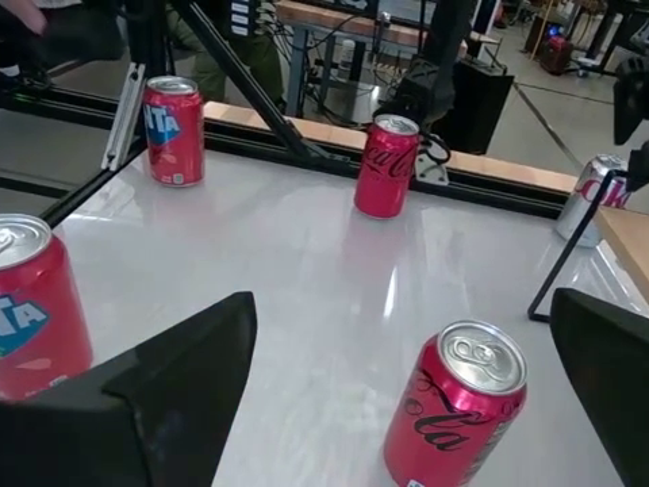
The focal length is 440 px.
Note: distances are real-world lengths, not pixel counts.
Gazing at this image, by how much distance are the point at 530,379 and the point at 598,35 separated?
229.11 inches

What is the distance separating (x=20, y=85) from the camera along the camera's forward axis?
0.703 metres

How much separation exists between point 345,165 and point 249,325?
1.845 ft

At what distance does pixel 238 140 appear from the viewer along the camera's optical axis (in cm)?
67.4

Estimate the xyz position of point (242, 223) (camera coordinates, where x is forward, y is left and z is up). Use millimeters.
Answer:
(530, 95, 23)

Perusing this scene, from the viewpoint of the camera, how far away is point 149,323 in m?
0.394

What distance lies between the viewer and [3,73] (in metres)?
0.688

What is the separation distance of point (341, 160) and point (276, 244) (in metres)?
0.208

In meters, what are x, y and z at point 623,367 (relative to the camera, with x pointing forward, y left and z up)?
(0.077, -0.056, -0.023)

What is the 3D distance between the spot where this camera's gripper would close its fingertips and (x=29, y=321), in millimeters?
262

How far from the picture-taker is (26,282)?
0.268m

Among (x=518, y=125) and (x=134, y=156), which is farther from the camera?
(x=518, y=125)

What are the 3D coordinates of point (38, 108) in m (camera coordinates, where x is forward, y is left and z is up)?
(0.679, 0.422, 0.200)

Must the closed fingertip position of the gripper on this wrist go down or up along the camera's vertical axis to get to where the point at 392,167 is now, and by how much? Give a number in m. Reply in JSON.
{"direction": "up", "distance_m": 0.111}

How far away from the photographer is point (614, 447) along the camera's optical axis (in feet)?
0.266

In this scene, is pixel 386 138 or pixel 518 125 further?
pixel 518 125

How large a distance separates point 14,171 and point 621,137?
741mm

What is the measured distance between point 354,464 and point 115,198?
1.338ft

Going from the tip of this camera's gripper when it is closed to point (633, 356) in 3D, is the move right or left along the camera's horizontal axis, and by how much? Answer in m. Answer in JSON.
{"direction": "right", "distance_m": 0.037}

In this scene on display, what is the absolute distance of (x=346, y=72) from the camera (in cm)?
317.8

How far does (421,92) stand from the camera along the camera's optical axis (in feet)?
1.834

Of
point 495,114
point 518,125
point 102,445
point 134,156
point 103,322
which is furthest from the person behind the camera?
point 518,125

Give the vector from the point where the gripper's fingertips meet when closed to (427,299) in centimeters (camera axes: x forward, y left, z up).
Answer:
(35.8, -9.3, -4.3)

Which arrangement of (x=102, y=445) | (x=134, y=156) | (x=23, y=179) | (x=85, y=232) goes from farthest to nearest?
1. (x=134, y=156)
2. (x=23, y=179)
3. (x=85, y=232)
4. (x=102, y=445)

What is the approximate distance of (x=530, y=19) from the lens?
5099 mm

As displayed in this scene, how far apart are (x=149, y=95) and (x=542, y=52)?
551.3cm

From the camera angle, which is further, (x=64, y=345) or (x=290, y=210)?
(x=290, y=210)
